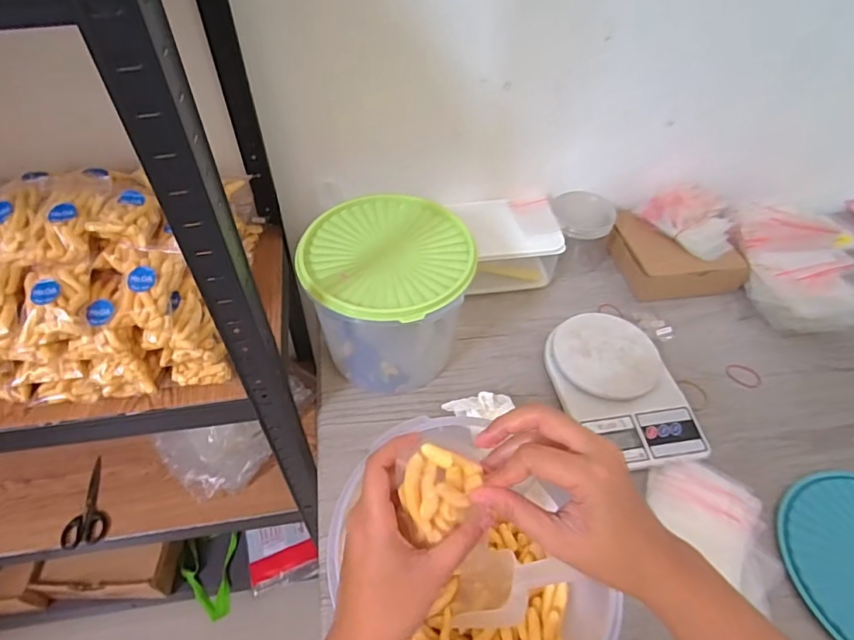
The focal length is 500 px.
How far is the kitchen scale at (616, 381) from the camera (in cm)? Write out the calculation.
Opposite edges: (576, 315), (661, 464)
Real span ≈ 22.0 cm
Span in the image = √((661 - 576)² + (464 - 315)²) = 172 px
Depth = focal length · real span / span in the image = 500 · 22.0 / 172 = 64.0 cm
